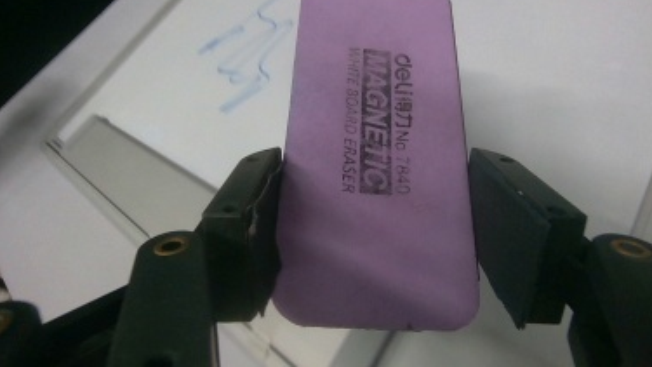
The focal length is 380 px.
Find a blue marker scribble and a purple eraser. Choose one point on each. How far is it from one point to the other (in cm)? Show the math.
Blue marker scribble: pixel (249, 40), depth ≈ 30.6 cm
Purple eraser: pixel (376, 246), depth ≈ 8.8 cm
Difference in the image plane ≈ 14.0 cm
Depth difference = 30.6 − 8.8 = 21.8 cm
Straight-line distance = √(difference in the image plane² + depth difference²) = √(14.0² + 21.8²) = 25.9 cm
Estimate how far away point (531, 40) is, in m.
0.200
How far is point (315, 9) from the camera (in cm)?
11.9
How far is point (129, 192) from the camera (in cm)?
26.1
